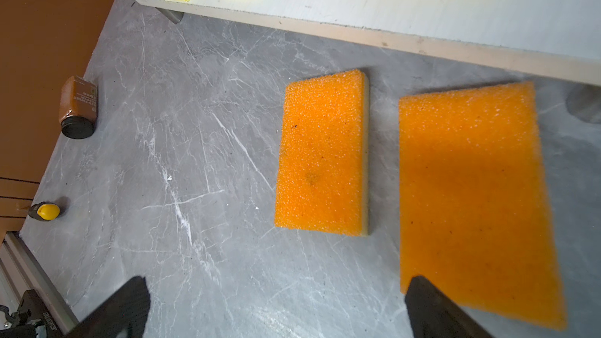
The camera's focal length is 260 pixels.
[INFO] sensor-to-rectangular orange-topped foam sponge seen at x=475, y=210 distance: 139 millimeters
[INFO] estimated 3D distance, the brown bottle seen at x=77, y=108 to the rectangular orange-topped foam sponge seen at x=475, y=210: 548 millimeters
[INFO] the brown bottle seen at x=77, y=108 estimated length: 110 millimeters
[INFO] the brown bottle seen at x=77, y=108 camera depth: 436 millimeters
